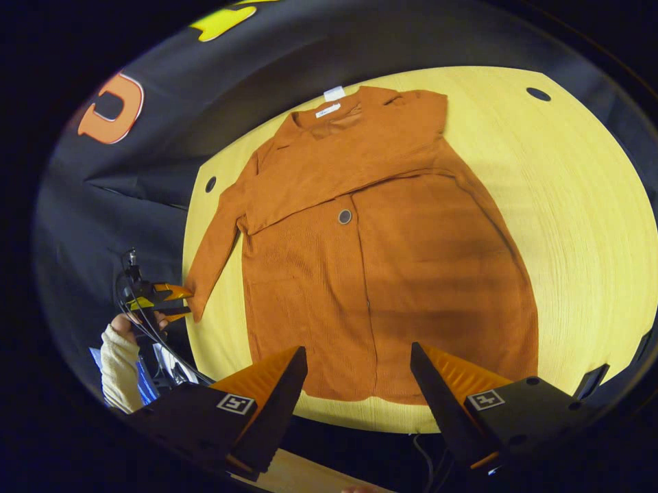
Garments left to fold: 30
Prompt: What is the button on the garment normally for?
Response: Fastening the garment closed

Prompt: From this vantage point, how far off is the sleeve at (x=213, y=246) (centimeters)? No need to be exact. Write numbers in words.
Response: Forty-eight centimetres

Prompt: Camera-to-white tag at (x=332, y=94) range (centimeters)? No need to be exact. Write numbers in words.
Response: Forty-one centimetres

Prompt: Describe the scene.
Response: A rust-orange garment with a dark button lies spread out on a light wooden table. Black and orange gripper jaws are at the bottom of the view, and a hand at the left holds another black and orange gripper by a sleeve. Dark fabric with bright lettering hangs behind the table.

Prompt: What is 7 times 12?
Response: 84

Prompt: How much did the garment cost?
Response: The photo doesn't show what the garment cost, so I can't tell.

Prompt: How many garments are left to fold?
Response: There are 30 garments left to fold.

